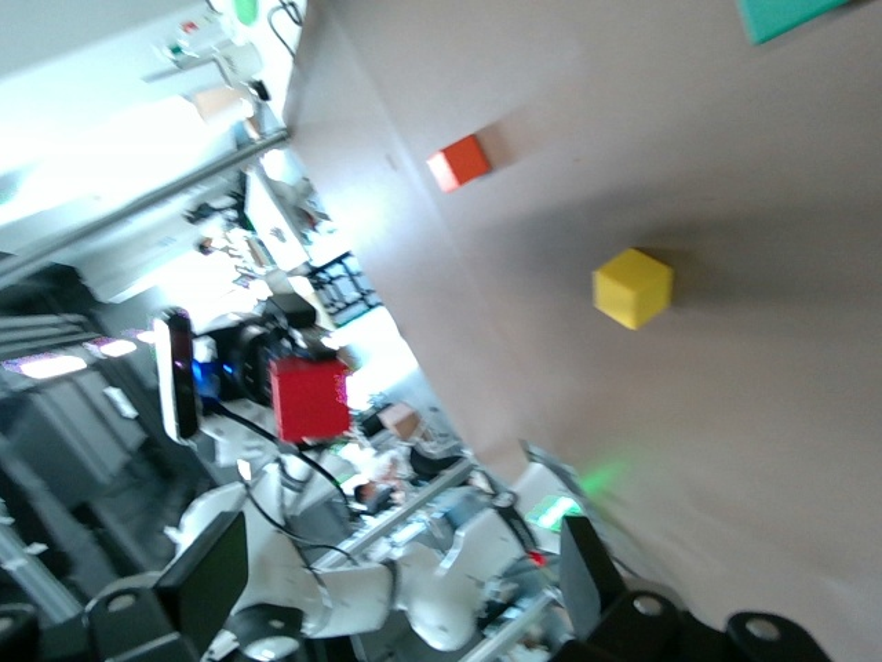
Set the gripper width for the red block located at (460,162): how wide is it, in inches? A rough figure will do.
2
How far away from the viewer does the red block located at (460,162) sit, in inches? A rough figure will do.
26
